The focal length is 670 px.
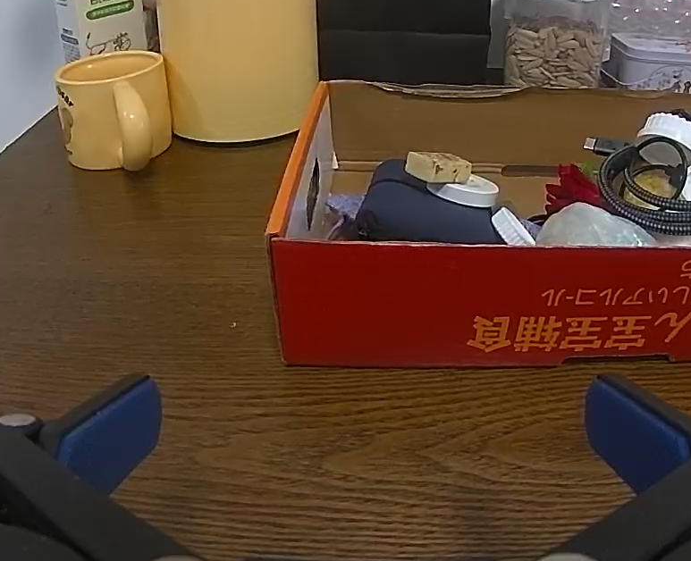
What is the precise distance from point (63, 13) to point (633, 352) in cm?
58.9

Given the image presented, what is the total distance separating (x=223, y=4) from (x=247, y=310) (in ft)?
0.886

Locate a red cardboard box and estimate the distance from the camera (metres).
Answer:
(584, 305), 0.284 metres

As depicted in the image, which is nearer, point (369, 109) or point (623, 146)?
point (623, 146)

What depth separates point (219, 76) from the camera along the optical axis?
20.52 inches

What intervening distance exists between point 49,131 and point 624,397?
61.6cm

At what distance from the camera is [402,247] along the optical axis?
0.272 m

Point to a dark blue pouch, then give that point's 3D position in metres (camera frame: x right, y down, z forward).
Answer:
(423, 212), at (0.039, -0.034, 0.334)

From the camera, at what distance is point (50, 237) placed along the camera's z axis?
1.415ft

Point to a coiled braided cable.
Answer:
(673, 189)

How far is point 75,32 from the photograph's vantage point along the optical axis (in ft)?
1.892

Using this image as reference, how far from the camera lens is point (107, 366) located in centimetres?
32.2

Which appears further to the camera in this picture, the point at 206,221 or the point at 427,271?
the point at 206,221

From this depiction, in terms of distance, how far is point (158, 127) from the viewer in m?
0.529

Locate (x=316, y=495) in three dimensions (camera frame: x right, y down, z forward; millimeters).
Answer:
(-12, 85, 256)

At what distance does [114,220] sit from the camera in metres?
0.450

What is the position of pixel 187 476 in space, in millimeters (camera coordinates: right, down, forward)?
(-66, 82, 265)

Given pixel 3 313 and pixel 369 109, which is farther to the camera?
pixel 369 109

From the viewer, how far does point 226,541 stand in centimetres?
23.8

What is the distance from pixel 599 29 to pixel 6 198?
563 millimetres
